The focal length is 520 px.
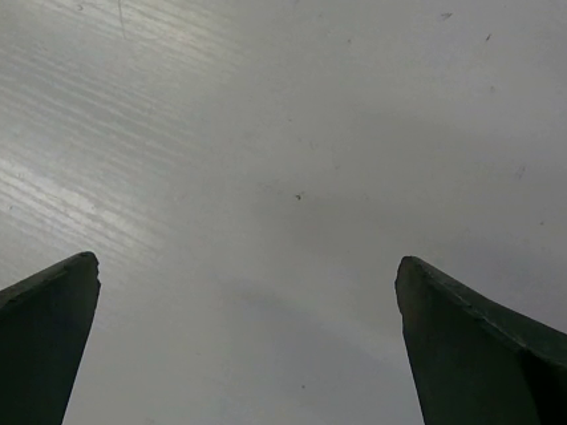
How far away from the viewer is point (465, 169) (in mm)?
229

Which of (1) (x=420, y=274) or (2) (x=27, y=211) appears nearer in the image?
(1) (x=420, y=274)

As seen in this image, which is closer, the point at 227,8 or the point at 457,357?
the point at 457,357

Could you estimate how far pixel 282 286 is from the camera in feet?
0.78

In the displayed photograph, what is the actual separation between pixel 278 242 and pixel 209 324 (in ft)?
0.17

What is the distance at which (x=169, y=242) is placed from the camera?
9.37 inches

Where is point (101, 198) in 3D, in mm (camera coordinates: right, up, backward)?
(-84, 6, -237)

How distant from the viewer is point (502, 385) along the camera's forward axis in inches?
3.33

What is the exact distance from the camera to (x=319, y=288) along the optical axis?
238 mm

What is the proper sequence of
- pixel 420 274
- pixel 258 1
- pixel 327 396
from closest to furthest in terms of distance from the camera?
pixel 420 274 → pixel 258 1 → pixel 327 396

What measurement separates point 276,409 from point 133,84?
163 mm

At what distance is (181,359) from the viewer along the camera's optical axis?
0.24 metres

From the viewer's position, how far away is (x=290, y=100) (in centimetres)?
22.8

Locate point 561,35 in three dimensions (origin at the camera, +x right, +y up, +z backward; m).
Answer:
(0.116, 0.074, -0.220)

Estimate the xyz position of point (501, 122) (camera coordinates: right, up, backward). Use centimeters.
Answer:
(9.3, 3.8, -22.6)

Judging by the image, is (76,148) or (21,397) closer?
(21,397)

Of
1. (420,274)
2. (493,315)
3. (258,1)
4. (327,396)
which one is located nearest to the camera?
(493,315)

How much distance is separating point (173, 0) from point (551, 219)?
19.0 centimetres

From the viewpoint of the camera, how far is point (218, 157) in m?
0.23

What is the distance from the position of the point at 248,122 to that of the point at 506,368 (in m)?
0.17

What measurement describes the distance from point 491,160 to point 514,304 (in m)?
0.07

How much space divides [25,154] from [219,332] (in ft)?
0.40

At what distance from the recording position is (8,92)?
232 millimetres
